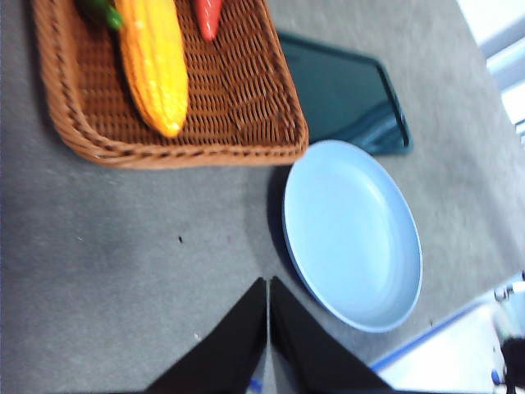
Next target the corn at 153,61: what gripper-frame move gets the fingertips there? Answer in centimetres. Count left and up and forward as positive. [8.3, 6.8, 18.0]
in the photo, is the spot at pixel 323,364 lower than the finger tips yes
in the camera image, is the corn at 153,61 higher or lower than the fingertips higher
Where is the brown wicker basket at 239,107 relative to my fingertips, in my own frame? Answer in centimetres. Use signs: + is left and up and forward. [2.9, 2.7, 25.5]
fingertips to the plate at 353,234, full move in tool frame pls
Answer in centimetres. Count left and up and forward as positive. [-9.3, -11.4, 27.2]
